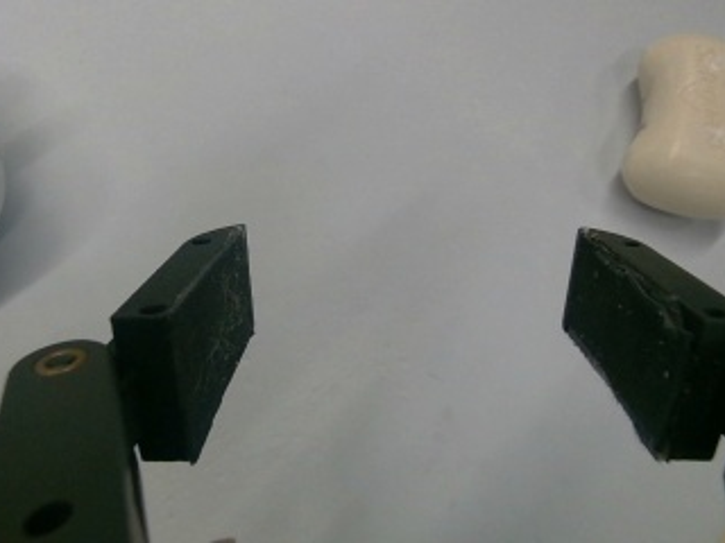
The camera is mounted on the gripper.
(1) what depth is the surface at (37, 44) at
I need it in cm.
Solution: From the viewpoint of this photo, the surface at (37, 44) is 25.7 centimetres away.
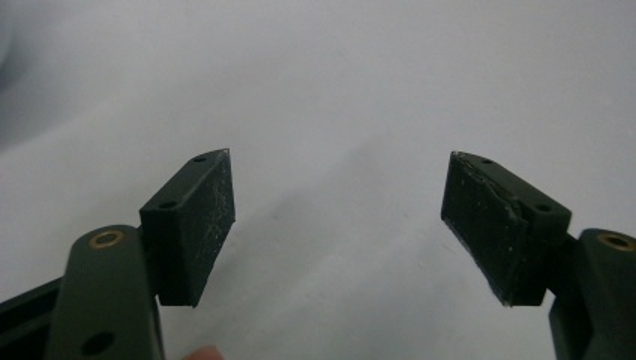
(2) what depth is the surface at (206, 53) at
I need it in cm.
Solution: From the viewpoint of this photo, the surface at (206, 53) is 16.0 centimetres away.
